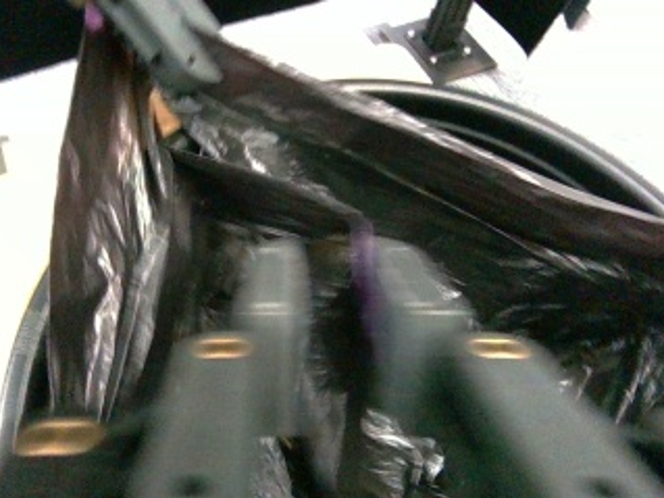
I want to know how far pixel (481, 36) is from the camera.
0.733 meters

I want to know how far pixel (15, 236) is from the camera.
0.423 meters

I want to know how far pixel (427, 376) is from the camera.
0.080 meters

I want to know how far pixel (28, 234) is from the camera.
0.426 meters

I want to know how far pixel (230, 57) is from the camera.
0.145 meters

